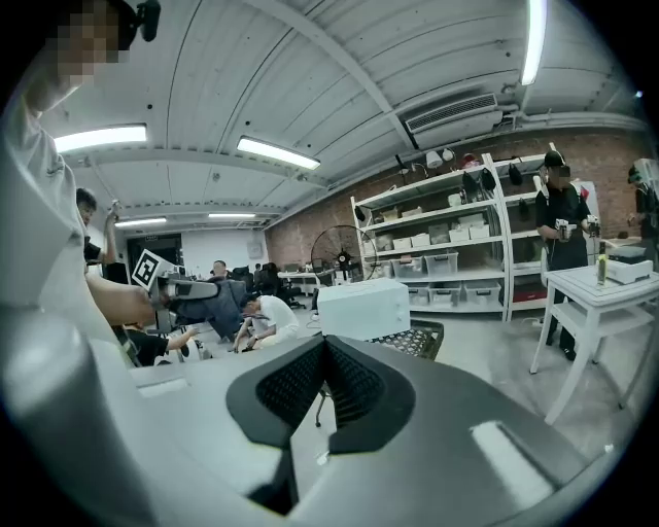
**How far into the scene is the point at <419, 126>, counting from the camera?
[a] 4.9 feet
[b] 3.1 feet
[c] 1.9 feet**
[a]

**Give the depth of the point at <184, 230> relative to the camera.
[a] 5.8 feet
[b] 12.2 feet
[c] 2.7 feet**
[b]

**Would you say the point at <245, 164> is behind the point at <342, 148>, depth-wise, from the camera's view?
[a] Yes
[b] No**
[b]

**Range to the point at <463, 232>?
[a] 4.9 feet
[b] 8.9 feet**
[a]

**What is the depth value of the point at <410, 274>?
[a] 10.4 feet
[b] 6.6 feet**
[b]

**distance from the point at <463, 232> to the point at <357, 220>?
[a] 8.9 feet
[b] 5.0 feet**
[b]

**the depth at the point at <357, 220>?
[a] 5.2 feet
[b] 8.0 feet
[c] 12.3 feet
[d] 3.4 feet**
[b]

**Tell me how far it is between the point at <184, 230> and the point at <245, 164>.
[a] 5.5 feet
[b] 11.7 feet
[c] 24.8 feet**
[b]

